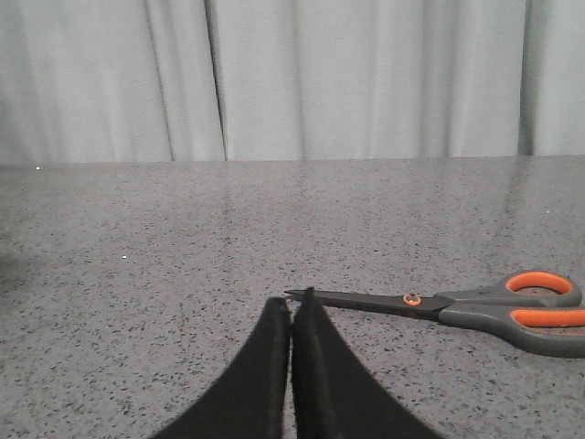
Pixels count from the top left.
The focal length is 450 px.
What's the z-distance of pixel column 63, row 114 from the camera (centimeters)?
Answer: 59.2 centimeters
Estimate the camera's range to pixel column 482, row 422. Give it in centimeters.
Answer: 20.6 centimeters
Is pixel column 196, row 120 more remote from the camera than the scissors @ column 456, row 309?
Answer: yes
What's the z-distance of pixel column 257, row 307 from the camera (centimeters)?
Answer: 29.1 centimeters
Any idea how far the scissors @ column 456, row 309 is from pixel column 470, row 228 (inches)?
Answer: 5.9 inches
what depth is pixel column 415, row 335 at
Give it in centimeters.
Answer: 26.5 centimeters
